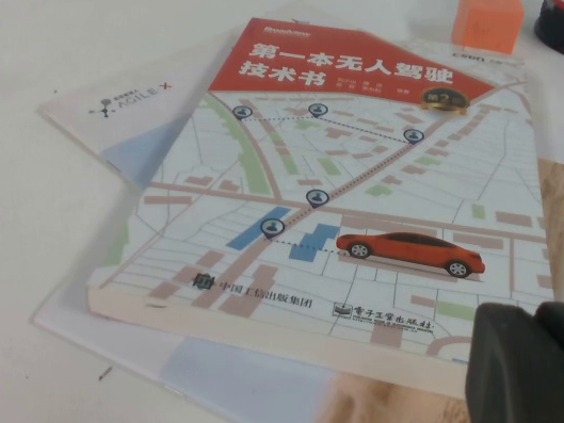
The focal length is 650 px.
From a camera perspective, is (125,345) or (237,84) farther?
(237,84)

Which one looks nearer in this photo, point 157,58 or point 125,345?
point 125,345

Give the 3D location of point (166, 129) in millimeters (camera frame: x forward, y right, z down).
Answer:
(378, -67, -48)

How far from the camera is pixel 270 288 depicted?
26.4 cm

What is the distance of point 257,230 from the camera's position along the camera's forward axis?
0.293m

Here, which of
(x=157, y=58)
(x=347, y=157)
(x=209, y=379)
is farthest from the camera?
(x=157, y=58)

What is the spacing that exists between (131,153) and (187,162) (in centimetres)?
4.4

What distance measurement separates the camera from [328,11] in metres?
0.507

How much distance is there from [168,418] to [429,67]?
0.907 feet

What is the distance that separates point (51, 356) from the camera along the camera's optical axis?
0.264 m

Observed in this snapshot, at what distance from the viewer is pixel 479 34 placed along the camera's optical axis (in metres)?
0.443

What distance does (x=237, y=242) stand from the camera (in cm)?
28.7

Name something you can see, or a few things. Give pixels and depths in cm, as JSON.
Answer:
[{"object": "map book", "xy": [349, 186], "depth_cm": 31.7}]

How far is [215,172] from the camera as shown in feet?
1.070

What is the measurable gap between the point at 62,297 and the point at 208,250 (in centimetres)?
6.7

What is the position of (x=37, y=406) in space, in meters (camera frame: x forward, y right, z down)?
(0.248, -0.092, 0.074)

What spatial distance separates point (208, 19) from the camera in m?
0.490

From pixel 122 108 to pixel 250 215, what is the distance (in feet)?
0.462
